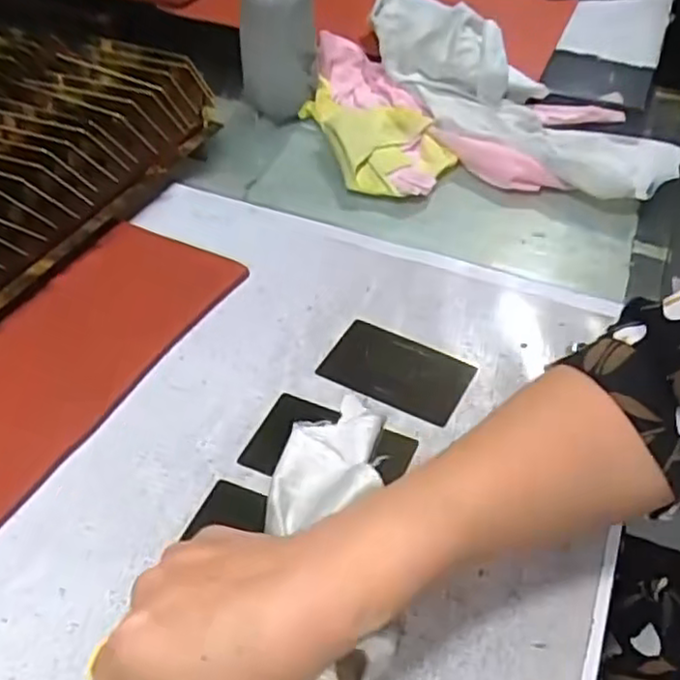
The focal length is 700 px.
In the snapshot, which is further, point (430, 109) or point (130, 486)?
point (430, 109)

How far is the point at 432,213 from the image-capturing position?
0.53 metres

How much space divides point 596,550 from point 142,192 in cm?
39.8

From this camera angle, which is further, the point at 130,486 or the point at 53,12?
the point at 53,12

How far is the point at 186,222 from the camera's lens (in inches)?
20.62

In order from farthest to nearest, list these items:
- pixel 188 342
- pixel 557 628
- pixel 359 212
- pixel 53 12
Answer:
pixel 53 12, pixel 359 212, pixel 188 342, pixel 557 628

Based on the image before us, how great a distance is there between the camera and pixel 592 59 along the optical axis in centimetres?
65.1

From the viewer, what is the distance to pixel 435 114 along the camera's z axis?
607 mm

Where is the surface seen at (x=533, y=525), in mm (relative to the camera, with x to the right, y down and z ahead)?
(78, 75, 277)

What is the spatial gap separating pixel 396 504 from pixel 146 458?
0.16 m

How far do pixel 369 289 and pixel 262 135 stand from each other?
0.23 metres

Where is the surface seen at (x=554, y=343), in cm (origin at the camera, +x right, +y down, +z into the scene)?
(13.5, 0.2, 43.1)

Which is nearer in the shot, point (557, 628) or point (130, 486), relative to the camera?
point (557, 628)

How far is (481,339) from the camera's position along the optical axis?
0.43 m

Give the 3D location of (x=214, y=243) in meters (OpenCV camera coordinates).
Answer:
(-0.089, -0.069, 0.503)

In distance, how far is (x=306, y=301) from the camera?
46.0 centimetres

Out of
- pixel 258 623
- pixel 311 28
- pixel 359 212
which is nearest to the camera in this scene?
pixel 258 623

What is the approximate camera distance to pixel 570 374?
30.4 centimetres

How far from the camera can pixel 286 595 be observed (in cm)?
25.0

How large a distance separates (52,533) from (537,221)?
388 millimetres

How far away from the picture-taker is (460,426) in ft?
1.28

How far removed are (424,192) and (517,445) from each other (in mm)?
307

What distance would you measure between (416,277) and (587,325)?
118 mm
